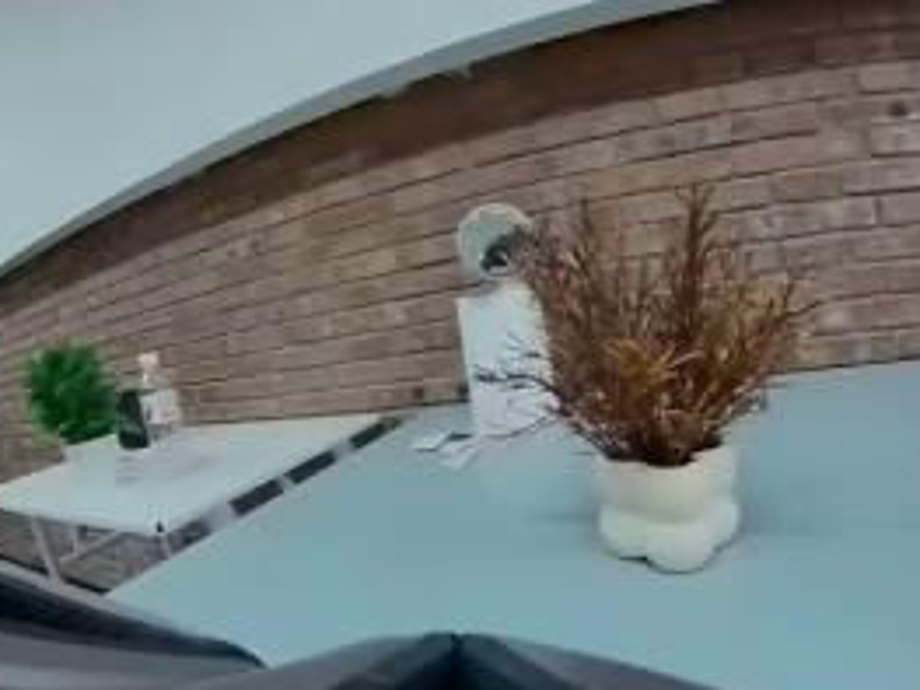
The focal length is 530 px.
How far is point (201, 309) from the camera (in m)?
1.292
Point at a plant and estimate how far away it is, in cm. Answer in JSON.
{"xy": [68, 383], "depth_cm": 77.0}
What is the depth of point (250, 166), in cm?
115.1
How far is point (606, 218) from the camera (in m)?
0.895
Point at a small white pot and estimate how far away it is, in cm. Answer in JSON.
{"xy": [666, 520], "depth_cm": 33.2}
